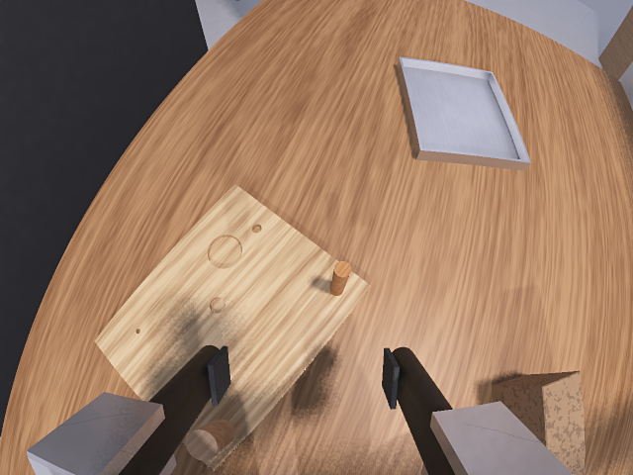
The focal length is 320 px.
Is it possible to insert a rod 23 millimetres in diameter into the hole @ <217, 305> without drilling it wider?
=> Nope
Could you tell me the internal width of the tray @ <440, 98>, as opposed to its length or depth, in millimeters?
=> 123
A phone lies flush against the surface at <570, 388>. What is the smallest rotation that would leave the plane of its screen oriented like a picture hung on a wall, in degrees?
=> 90
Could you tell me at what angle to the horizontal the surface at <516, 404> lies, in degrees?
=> 90
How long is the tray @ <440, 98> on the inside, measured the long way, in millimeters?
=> 141
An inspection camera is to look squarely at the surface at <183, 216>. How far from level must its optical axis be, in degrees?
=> 90
